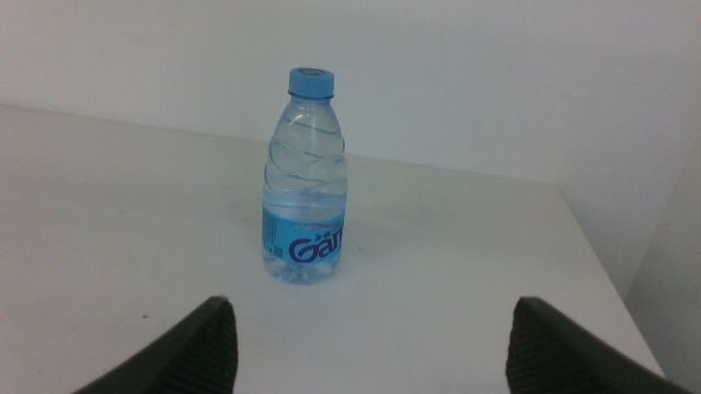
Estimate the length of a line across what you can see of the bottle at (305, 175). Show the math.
Real size ≈ 6.4 cm
Endpoints: (264, 173), (346, 178)
Size in the image = √((346 − 264)² + (178 − 173)²) = 82 px
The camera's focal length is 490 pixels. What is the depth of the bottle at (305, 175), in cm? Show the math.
Depth = focal length × real size ÷ size in the image = 490 × 6.4 ÷ 82 = 38.2 cm
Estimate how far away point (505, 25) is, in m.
0.579
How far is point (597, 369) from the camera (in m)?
0.082
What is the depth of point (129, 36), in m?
0.627
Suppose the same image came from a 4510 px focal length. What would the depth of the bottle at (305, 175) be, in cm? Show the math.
Depth = focal length × real size ÷ size in the image = 4510 × 6.4 ÷ 82 = 352.0 cm
